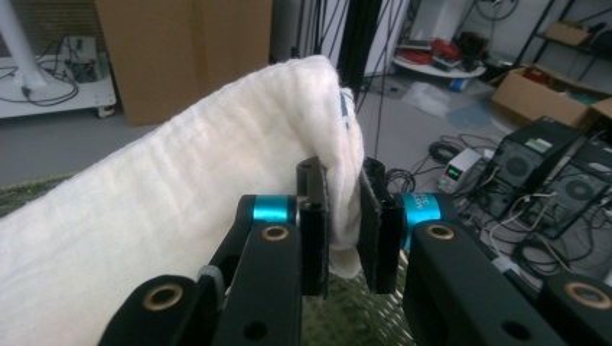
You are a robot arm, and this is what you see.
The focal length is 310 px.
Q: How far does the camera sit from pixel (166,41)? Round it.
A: around 5 feet
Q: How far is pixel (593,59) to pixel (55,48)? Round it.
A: around 12 feet
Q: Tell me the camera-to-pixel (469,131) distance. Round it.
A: around 7 feet
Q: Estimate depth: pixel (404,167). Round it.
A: around 5 feet
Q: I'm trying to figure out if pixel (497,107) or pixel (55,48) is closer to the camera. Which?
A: pixel (55,48)
